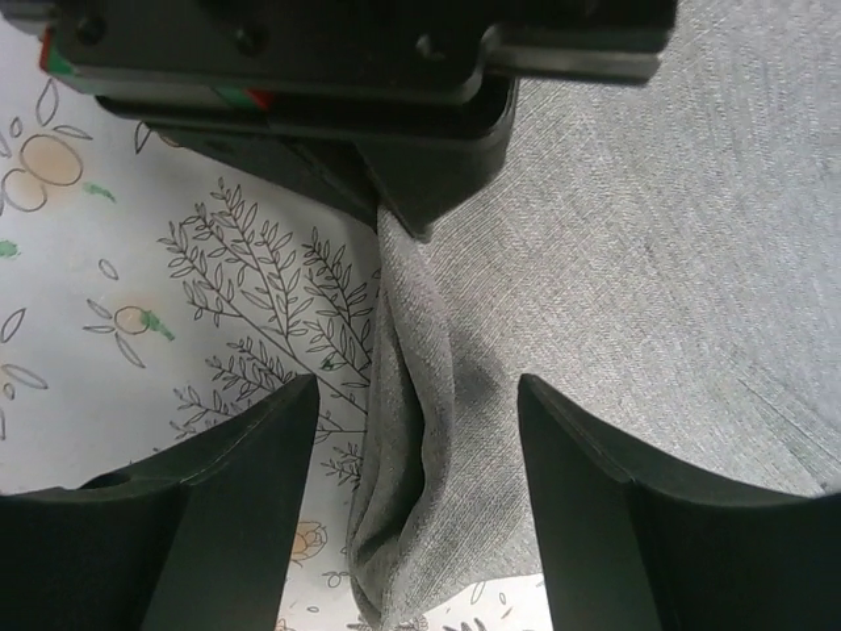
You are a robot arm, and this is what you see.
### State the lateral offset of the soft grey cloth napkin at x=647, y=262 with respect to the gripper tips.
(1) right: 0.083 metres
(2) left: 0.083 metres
1

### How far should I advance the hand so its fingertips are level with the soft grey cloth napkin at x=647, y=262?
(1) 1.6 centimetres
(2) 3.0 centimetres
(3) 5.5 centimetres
3

